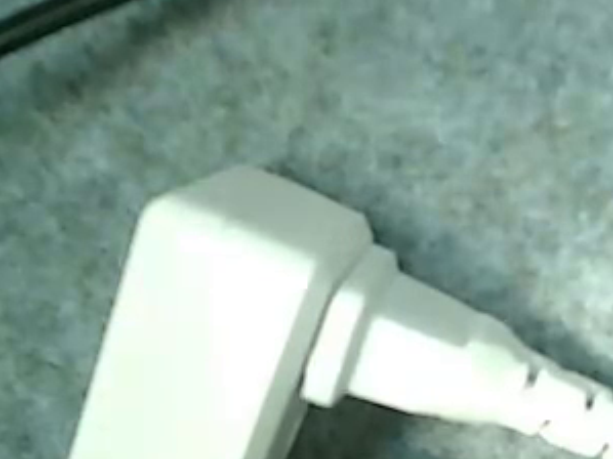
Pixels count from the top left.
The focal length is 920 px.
Question: What is the distance between the camera and the plug seen at (210,373), in inches? Leave out the unit.
Answer: 3.9

Question: How much distance separates the camera from the surface at (203,406), in inches? Leave out the unit.
Answer: 3.9

Question: Is the surface at (372,207) at a shallower depth than the surface at (238,384)?
Answer: nope

